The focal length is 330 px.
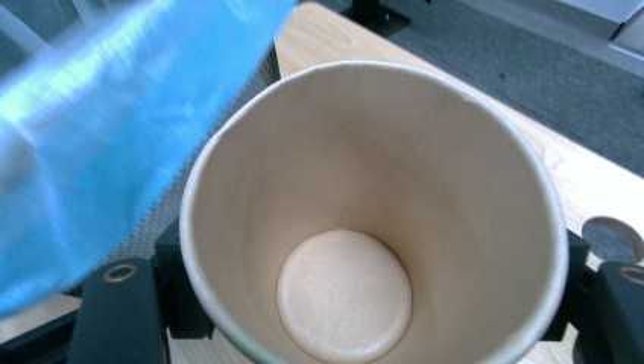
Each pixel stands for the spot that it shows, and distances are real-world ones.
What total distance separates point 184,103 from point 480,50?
152.9 cm

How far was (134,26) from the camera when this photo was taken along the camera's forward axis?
83 mm

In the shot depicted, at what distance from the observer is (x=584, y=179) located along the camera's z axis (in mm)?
341

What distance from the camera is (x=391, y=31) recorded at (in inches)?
58.17

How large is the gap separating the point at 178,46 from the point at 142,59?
0.034 ft

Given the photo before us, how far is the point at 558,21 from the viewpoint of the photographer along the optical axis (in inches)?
54.55

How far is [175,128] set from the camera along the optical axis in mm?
89

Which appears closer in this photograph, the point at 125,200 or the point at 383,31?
the point at 125,200

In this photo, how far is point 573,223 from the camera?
0.32 m

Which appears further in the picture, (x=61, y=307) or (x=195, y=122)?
(x=61, y=307)

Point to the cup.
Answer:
(371, 220)

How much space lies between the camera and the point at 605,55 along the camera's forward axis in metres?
1.25

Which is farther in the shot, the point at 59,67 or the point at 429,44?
the point at 429,44

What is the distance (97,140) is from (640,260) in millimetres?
412

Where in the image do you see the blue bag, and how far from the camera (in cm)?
(91,137), 8.1 cm

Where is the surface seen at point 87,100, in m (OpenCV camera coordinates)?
(-0.056, -0.020, 0.078)

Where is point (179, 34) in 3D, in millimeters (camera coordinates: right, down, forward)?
(-38, -40, 89)

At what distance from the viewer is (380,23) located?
4.950 feet

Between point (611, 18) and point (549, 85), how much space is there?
0.41 metres
